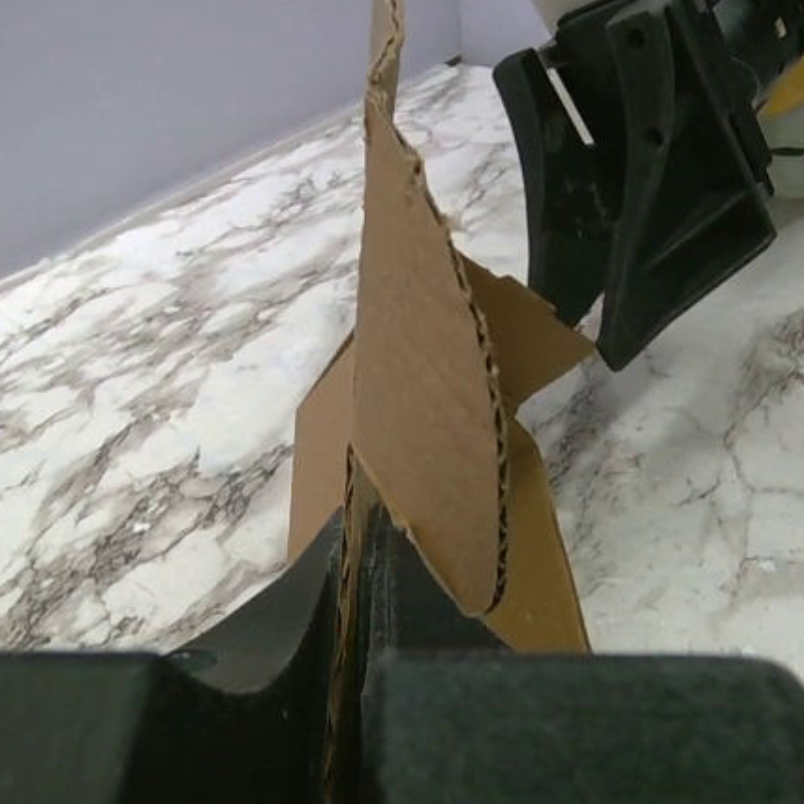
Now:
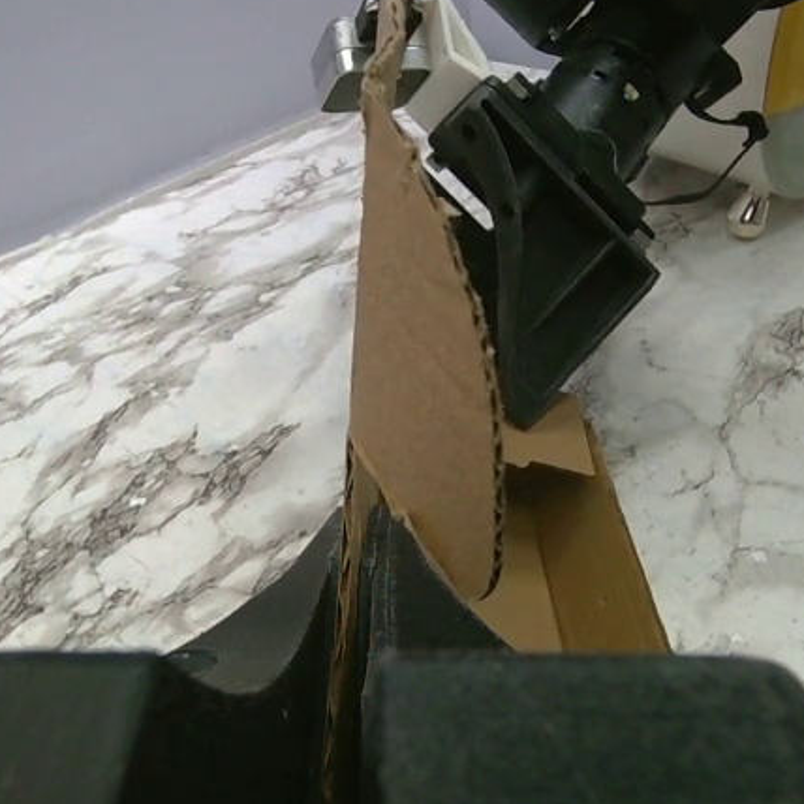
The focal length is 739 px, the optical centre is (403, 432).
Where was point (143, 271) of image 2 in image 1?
[142, 292]
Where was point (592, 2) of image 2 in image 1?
moved
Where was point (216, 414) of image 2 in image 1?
[218, 435]
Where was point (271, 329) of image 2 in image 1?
[270, 347]
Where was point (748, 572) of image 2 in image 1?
[757, 582]
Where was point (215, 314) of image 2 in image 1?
[214, 334]
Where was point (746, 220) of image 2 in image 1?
hidden
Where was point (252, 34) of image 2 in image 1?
[244, 50]
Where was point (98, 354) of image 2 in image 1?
[98, 377]
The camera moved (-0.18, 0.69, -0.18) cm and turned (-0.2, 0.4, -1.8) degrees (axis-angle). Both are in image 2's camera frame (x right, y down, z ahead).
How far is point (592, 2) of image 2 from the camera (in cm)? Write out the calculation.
Match in image 1: it moved, so can't triangulate
Depth ≈ 30.2 cm
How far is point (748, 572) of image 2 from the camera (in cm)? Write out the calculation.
Match in image 1: (757, 582)
Lens distortion: small
Corrected for the turn = (757, 582) rotated by (0.2, -0.4, 1.8) degrees = (746, 590)
Parallax in y = 590 - 572 = 18 px
Pixels from centre = 590 - 432 = 158 px
Depth = (focal length · move down - pixels from centre · move ahead) / parallax = (739 · 0.69 - 158 · (-0.18)) / 18 = (509.91 - (-28.44)) / 18 = 538.35 / 18 = 29.9 cm
